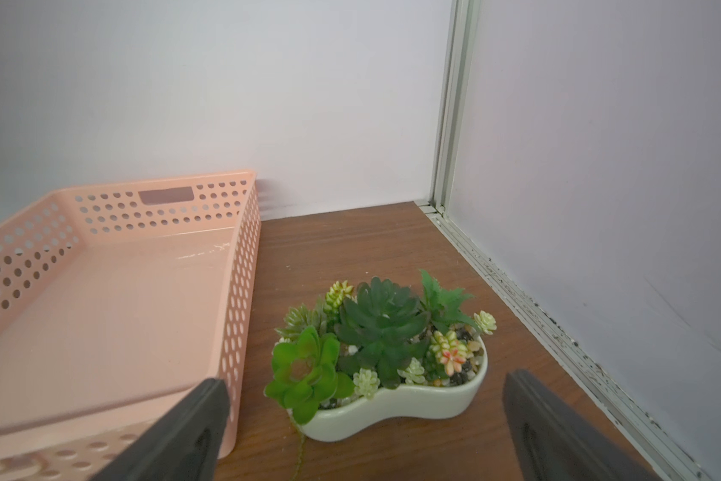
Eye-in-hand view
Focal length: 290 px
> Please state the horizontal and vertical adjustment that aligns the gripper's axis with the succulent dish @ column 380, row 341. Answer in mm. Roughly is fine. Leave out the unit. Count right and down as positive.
20, 61
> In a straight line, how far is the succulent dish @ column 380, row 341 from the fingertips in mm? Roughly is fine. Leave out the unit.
100
